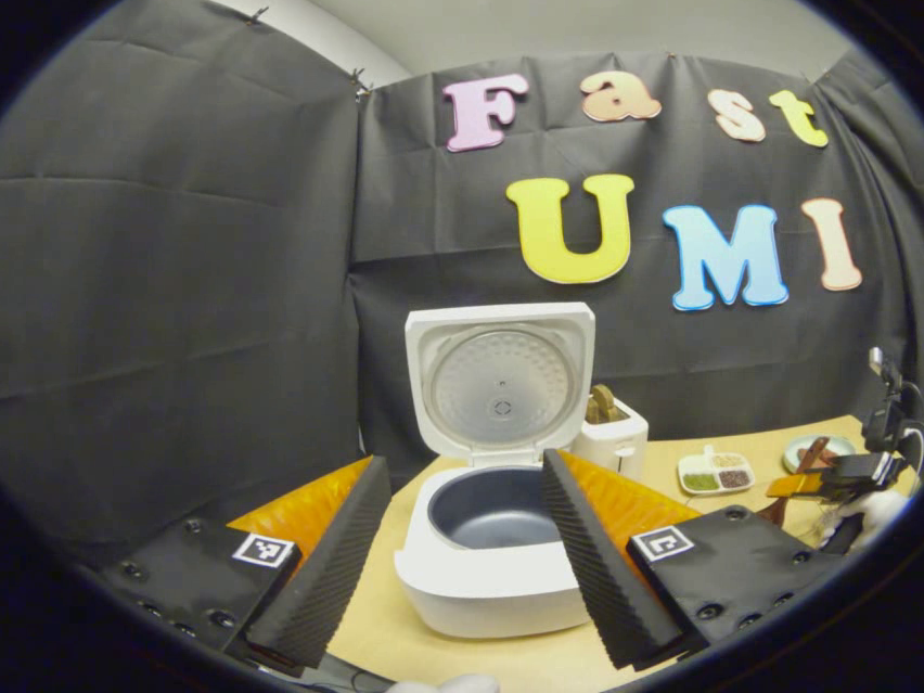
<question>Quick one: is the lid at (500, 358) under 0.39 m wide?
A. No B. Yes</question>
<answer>B. Yes</answer>
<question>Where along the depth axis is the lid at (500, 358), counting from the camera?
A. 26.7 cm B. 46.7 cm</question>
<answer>B. 46.7 cm</answer>
